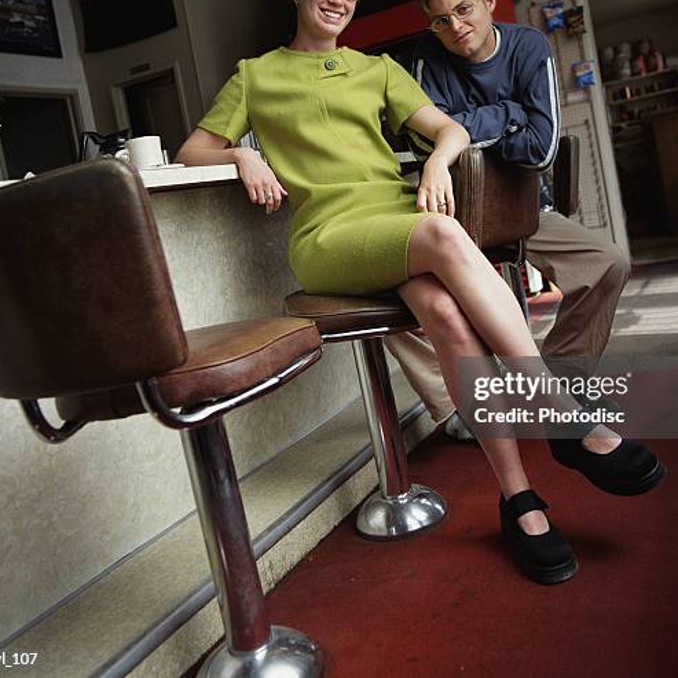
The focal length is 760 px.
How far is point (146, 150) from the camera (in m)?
1.661
